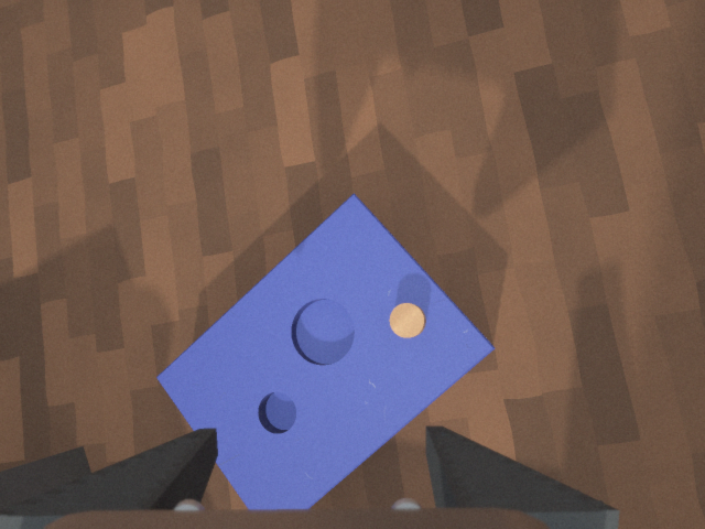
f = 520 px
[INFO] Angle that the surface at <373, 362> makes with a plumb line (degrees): 90°
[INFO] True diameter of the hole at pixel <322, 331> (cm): 2 centimetres
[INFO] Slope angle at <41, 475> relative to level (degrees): 90°
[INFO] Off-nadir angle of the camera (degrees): 15°
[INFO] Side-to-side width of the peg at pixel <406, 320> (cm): 1 centimetre
